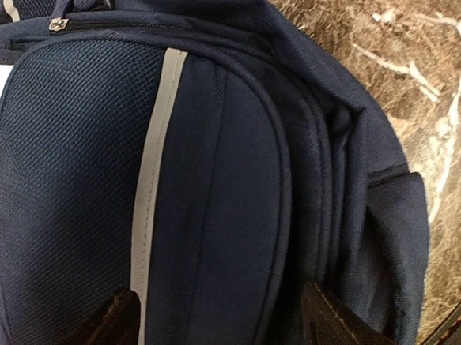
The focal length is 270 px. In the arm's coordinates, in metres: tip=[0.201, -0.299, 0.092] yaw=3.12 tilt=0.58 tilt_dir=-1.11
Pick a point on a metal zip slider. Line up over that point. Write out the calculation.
Metal zip slider: at (58, 24)
Where the gripper would land: (227, 290)
Offset right in the image ≈ -0.107 m
Offset up in the image ≈ 0.144 m
Image right, in the arm's axes = (cos(yaw), sin(yaw)) = (cos(3.12), sin(3.12)) = (-1.000, 0.022)
Image up, in the arm's axes = (-sin(yaw), cos(yaw)) = (-0.022, -1.000)
Move = offset right × image right + offset up × image up = -0.107 × (-1.000, 0.022) + 0.144 × (-0.022, -1.000) = (0.104, -0.146) m
Goal = tip + move = (0.201, -0.299) + (0.104, -0.146) = (0.305, -0.445) m
Length of the move = √(0.104² + (-0.146)²) = 0.179 m
Already lined up (within 0.02 m)? 0.179 ≥ 0.02, so no
